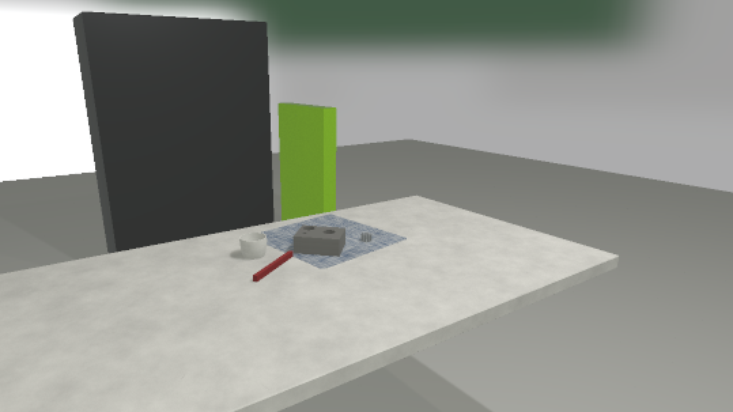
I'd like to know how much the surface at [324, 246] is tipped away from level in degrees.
90
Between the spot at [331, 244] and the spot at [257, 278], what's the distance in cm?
18.8
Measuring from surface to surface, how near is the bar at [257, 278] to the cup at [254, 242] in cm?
4.3
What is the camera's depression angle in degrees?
16
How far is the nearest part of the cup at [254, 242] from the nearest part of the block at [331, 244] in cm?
5.6
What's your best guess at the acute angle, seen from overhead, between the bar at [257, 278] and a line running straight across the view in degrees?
70
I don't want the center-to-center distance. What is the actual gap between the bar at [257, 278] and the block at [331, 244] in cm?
1.7
